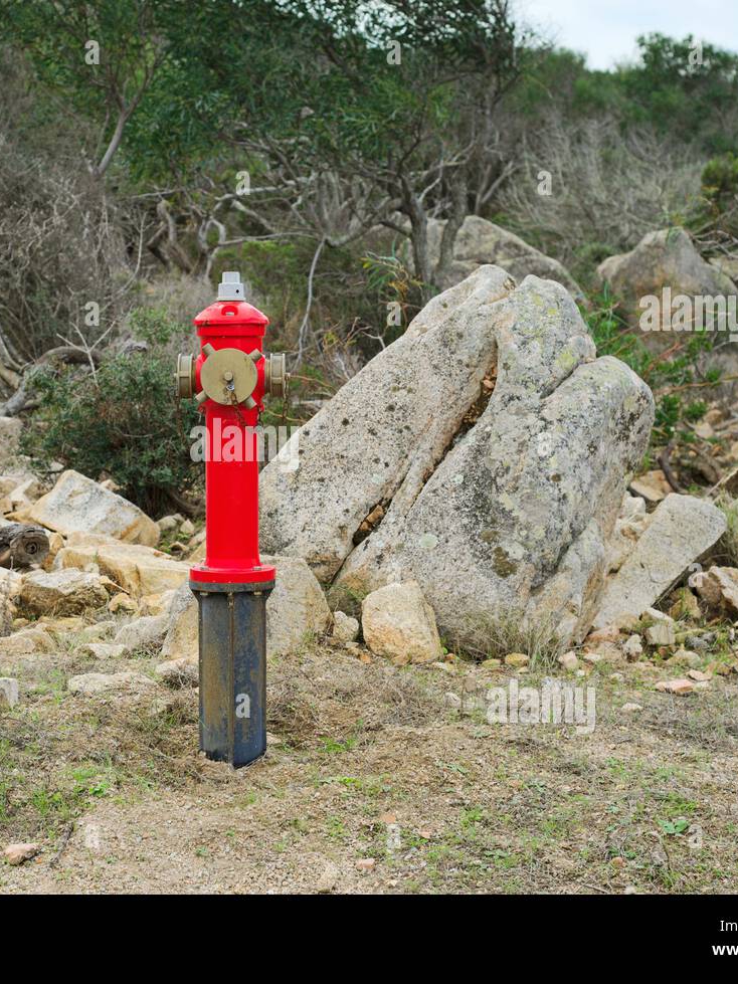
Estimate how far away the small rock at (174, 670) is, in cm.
487.9
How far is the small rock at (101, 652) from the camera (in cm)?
547.7
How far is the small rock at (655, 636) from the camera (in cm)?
596.5
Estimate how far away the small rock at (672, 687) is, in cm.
524.6
